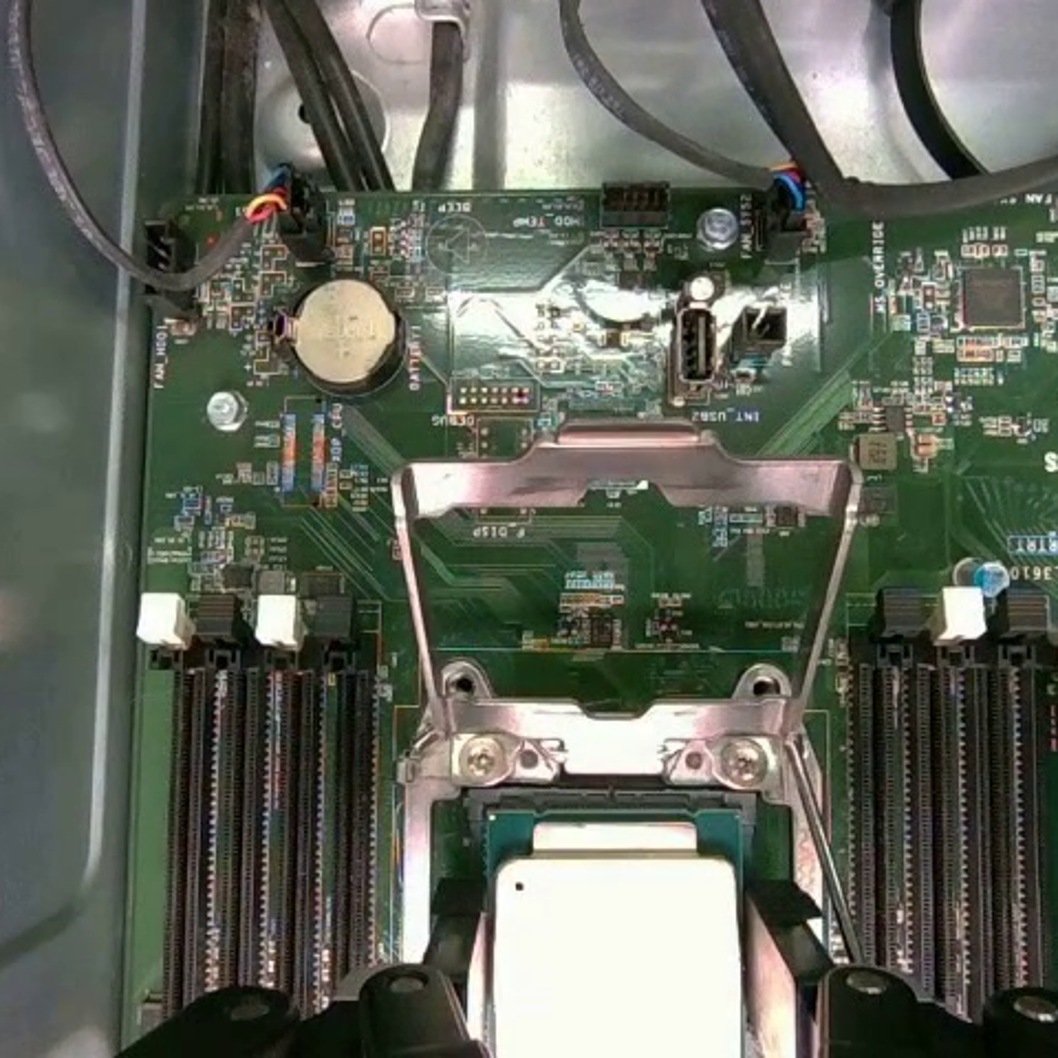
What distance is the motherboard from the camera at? 14.9 cm
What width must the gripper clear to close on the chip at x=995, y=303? 1.1 cm
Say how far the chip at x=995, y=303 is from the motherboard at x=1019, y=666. 6.8 cm
